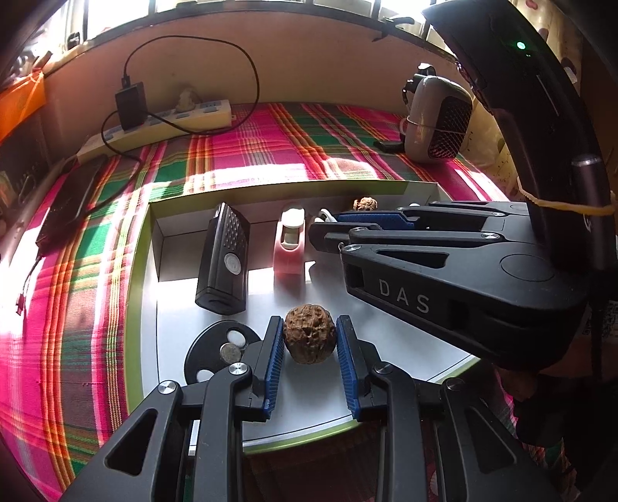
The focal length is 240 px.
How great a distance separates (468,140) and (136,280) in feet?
2.750

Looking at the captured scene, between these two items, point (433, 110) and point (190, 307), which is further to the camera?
point (433, 110)

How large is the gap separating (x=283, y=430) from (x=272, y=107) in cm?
44.6

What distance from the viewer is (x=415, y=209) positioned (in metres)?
0.131

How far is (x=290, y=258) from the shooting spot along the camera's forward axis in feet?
0.456

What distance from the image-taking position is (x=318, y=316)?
111mm

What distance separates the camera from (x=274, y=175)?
0.214 meters

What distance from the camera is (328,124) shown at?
0.330 metres

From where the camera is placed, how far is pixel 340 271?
0.525 ft

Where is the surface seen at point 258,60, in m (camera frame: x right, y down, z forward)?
(-0.089, -0.361, 0.303)

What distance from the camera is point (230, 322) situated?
108 millimetres

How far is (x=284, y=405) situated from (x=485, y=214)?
13.7cm

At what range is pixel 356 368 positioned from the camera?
0.258ft

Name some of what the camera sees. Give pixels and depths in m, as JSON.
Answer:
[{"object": "white tray", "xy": [421, 351], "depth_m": 0.132}, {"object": "black disc", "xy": [216, 351], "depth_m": 0.095}, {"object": "walnut", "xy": [309, 333], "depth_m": 0.105}]

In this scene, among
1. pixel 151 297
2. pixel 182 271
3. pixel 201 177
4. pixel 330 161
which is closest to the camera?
pixel 151 297

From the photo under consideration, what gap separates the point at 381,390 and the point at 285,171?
0.210m

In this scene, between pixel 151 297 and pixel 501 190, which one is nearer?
pixel 151 297

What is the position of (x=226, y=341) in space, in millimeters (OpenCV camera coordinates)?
(-38, 36, 101)
